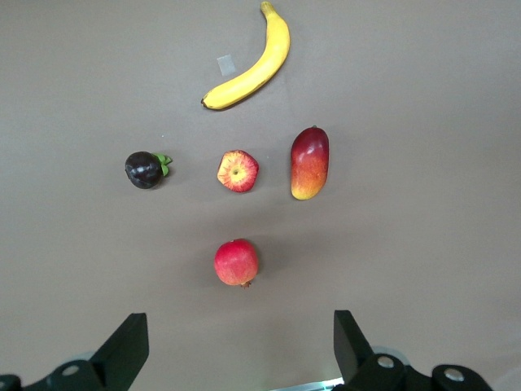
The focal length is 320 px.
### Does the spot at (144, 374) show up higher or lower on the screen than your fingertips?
Lower.

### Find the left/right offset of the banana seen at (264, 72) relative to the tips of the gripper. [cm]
Right 1.1 cm.

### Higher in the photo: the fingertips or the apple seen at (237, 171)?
The apple seen at (237, 171).

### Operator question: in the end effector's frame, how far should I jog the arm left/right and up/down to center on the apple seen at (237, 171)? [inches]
Left 1.2 in / up 3.0 in.

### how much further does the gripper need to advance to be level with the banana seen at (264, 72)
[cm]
35.9 cm.

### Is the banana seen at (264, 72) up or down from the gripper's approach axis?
Up.

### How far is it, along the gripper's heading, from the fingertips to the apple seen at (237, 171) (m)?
0.350 m.

